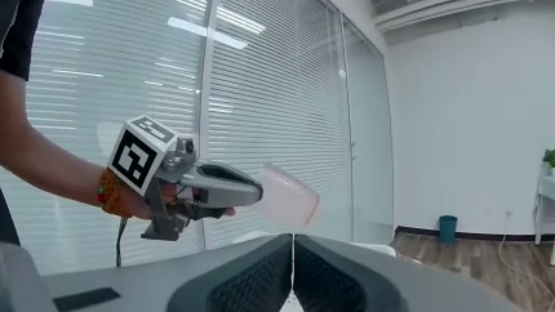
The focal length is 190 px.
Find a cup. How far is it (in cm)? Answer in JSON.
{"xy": [292, 196], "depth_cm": 27.2}
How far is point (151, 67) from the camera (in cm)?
53.4
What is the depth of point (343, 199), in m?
1.34
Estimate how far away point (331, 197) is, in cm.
121.8
